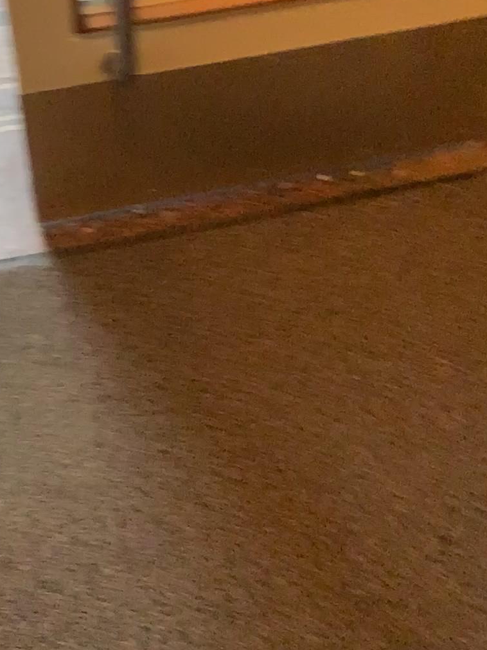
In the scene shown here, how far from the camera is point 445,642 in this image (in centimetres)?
140

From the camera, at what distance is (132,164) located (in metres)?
1.78

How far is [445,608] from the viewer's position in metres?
1.43

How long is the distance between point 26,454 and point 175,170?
1.95 ft

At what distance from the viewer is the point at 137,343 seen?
1.66 m

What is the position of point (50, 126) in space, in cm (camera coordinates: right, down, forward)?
(-31, -32, 163)

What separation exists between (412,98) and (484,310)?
417mm

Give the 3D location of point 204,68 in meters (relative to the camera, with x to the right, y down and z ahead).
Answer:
(-0.06, -0.41, 1.62)

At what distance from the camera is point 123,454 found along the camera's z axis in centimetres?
154

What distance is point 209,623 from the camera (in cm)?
140

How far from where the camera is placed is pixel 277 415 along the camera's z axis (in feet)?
5.22

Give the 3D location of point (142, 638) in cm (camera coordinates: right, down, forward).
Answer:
(-13, 40, 138)

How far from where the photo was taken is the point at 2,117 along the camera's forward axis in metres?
1.97

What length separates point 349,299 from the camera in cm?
173
